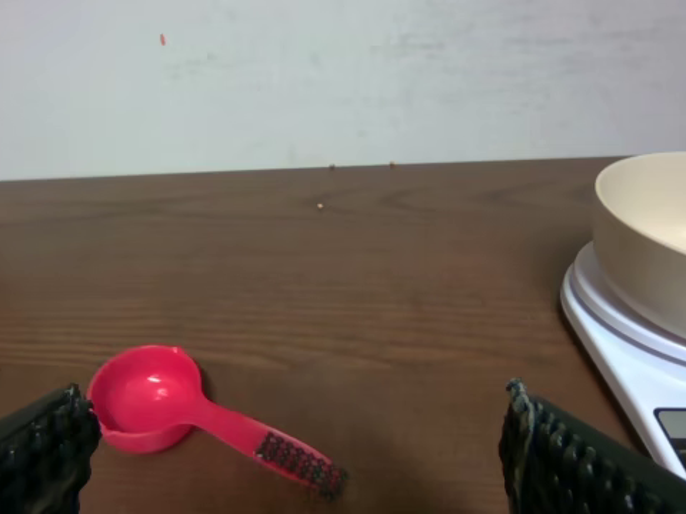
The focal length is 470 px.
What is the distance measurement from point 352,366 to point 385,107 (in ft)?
1.190

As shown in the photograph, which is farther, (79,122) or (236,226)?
(79,122)

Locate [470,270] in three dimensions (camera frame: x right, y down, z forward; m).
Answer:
(0.109, 0.012, 0.410)

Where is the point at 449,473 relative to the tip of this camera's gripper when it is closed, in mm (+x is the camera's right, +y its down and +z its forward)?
(66, 82, 158)

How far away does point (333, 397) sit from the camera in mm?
295

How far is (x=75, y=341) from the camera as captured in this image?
33.6 centimetres

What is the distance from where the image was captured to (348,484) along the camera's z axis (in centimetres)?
24.6

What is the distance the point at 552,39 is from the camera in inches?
21.04

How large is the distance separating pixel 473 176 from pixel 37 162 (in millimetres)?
574

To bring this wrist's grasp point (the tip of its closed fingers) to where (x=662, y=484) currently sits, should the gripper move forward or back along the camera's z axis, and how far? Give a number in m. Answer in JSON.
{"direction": "back", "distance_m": 0.027}

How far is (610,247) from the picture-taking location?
0.288 m

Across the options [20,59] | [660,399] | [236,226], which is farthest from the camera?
[20,59]

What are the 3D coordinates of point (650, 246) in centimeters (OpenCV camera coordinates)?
(16.0, -0.6, 25.6)

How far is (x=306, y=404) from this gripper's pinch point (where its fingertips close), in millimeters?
205

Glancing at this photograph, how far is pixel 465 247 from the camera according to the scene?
441mm

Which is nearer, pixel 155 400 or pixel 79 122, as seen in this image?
pixel 155 400

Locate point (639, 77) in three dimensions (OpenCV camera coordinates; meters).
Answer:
(0.340, -0.207, 0.561)

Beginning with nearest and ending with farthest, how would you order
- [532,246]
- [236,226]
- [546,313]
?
[546,313] < [532,246] < [236,226]

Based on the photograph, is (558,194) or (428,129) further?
(428,129)

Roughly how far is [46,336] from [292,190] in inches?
12.05

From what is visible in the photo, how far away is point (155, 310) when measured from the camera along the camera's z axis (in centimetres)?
36.9

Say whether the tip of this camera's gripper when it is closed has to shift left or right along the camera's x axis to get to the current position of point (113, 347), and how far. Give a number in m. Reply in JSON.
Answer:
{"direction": "left", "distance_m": 0.162}

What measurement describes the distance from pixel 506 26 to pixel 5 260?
587 mm

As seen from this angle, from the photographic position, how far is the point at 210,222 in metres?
0.493

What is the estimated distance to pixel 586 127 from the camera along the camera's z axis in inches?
23.24

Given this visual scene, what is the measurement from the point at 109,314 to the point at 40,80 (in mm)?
369

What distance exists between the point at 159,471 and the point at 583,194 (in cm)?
49.2
